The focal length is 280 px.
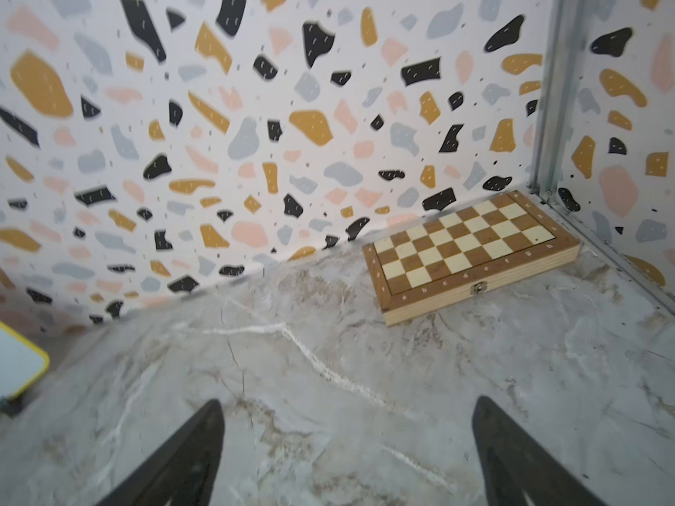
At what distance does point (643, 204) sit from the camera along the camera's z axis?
318 mm

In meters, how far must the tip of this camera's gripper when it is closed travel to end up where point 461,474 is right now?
0.214

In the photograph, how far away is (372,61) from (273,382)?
397mm

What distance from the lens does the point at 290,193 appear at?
1.506 feet

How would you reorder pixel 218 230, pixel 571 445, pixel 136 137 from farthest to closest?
pixel 218 230 > pixel 136 137 > pixel 571 445

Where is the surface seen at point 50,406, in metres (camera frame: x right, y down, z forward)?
(-0.436, 0.217, 0.450)

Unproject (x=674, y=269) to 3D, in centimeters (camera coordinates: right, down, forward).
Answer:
(38.0, 1.7, 30.3)

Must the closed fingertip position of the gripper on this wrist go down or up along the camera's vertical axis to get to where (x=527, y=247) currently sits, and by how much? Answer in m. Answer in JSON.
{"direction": "up", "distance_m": 0.057}

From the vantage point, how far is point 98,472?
13.69 inches

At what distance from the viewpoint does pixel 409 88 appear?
37.9 cm

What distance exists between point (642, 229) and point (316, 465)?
1.473 ft

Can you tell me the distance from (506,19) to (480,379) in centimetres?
39.8

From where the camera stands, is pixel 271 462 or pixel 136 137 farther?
pixel 136 137

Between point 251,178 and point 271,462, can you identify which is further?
point 251,178

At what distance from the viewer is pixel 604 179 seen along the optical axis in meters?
0.360

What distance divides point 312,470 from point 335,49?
0.436 m

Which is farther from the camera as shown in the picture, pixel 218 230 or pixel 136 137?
pixel 218 230

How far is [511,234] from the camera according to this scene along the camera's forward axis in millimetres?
351

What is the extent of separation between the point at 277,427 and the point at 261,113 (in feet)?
1.193

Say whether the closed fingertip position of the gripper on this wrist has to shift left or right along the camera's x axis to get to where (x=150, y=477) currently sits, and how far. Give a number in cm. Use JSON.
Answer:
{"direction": "left", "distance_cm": 4.6}

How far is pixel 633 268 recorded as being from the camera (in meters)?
0.348

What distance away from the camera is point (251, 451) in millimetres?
307

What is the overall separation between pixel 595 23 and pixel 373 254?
36.6 centimetres

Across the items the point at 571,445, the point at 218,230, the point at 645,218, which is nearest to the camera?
the point at 571,445

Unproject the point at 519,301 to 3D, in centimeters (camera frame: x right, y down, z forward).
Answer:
(21.0, 5.2, 31.9)

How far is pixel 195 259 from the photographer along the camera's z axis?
1.717 ft

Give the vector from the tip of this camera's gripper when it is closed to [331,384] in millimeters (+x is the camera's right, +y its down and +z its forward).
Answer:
(-11, 91, 233)
